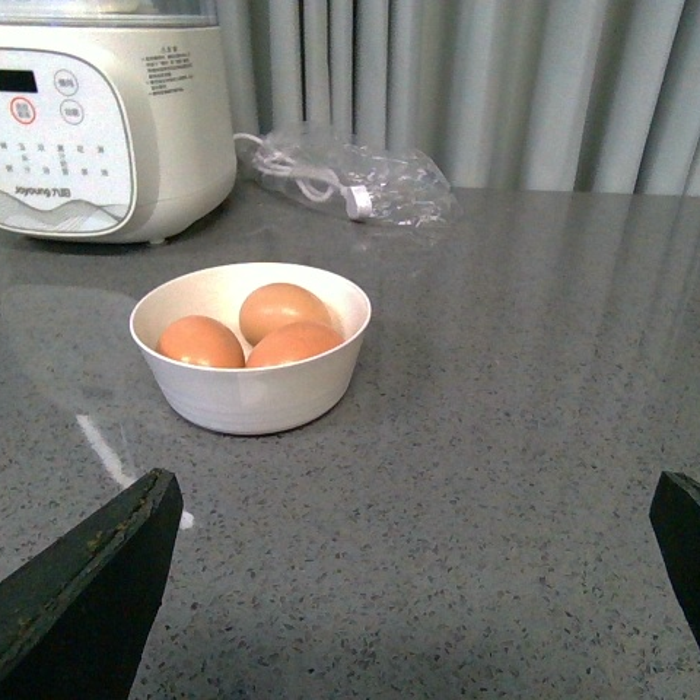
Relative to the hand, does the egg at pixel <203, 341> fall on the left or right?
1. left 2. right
1. left
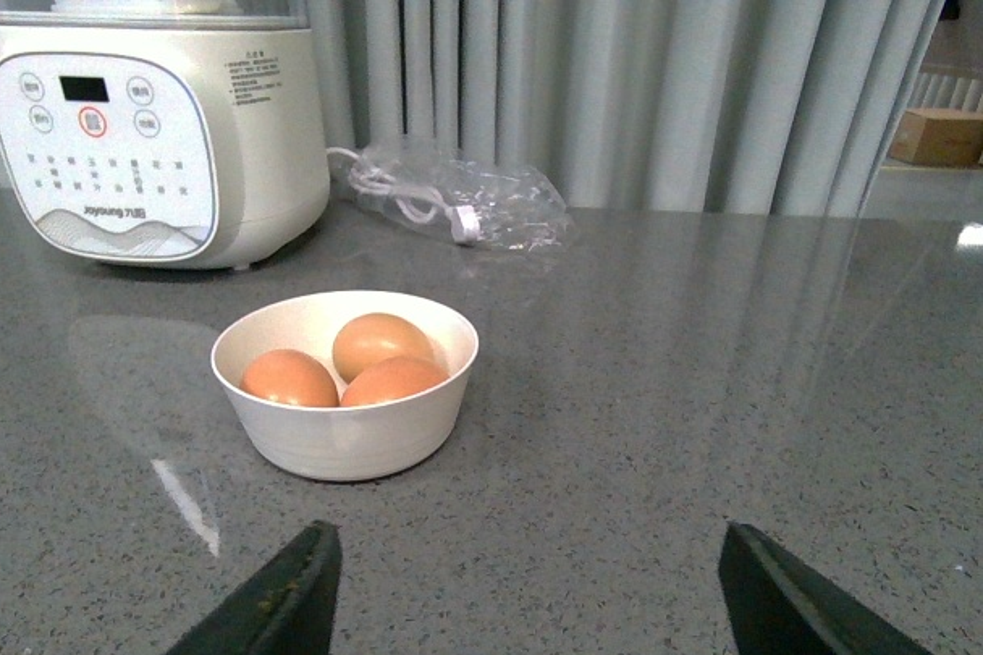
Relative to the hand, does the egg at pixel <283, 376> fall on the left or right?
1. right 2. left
2. left
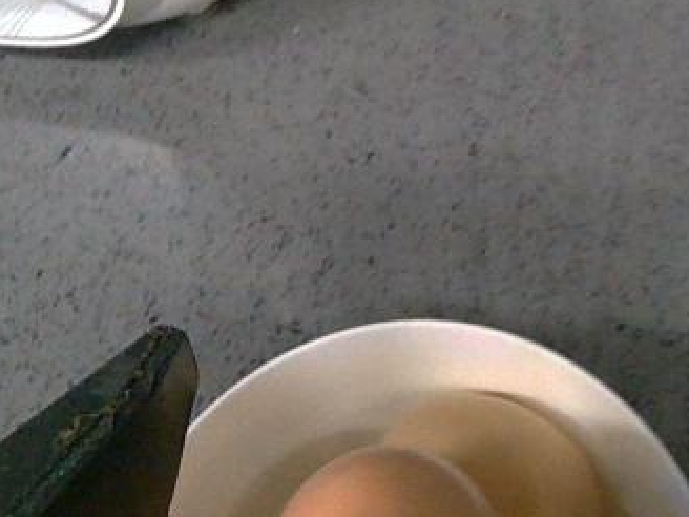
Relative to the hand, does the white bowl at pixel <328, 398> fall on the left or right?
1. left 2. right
1. left
